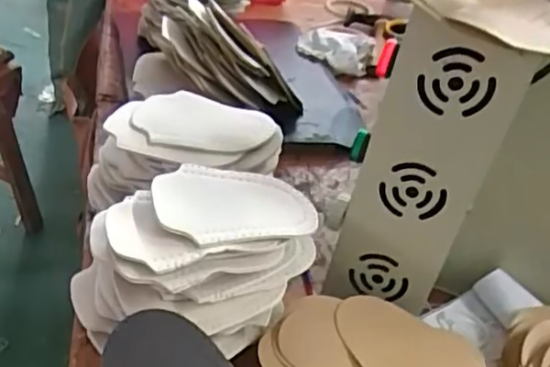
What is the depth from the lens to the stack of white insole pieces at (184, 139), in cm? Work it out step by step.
Edges: (87, 178), (283, 134)
Actual size parallel to the image plane ≈ 20.5 cm
Apparent size = √((283 − 87)² + (178 − 134)²) = 201 px
Focal length ≈ 640 px
Distance from the camera = focal length × actual size ÷ apparent size = 640 × 20.5 ÷ 201 = 65.3 cm
